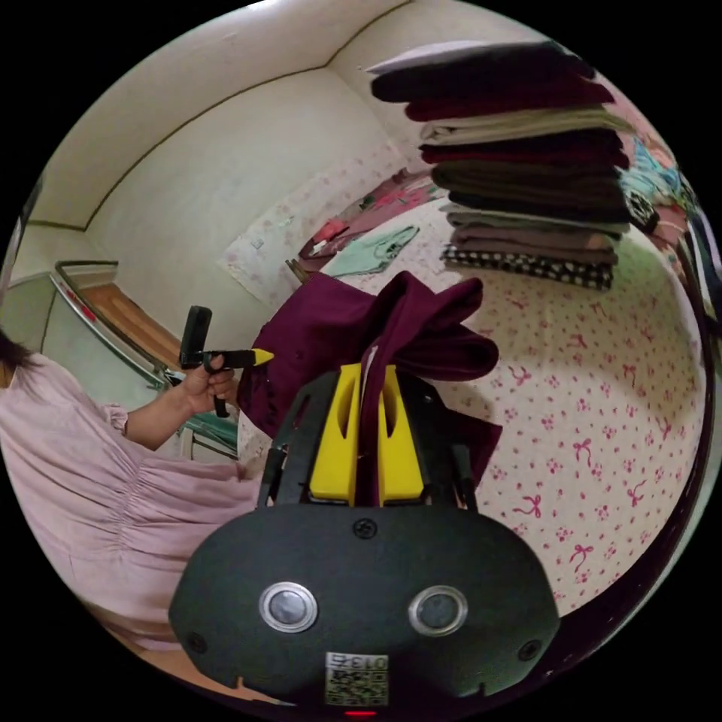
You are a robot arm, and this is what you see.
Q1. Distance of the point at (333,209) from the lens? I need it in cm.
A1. approximately 181.3 centimetres

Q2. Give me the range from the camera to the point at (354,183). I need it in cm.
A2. approximately 179.2 centimetres

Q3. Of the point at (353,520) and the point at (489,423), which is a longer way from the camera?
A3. the point at (489,423)

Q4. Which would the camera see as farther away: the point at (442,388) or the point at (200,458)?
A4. the point at (200,458)

